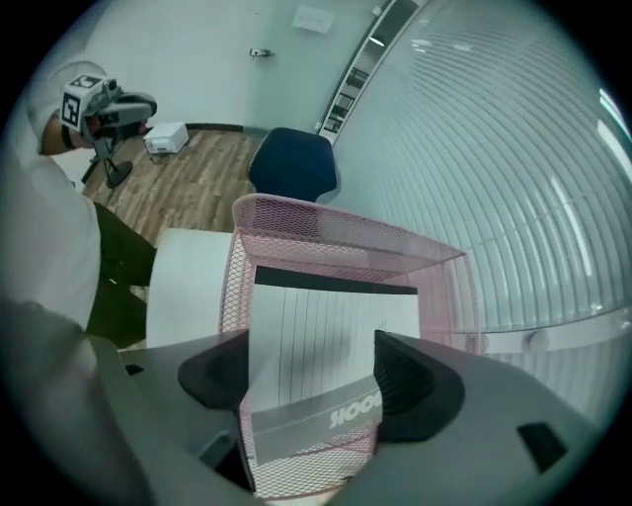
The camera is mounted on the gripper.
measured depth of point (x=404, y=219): 366 millimeters.
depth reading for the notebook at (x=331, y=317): 122 millimeters.
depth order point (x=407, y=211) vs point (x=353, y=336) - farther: Point (x=407, y=211).
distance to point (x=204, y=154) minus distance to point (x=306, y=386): 1292 millimeters.
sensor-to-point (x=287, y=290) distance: 116 millimeters.
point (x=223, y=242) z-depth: 327 millimeters.
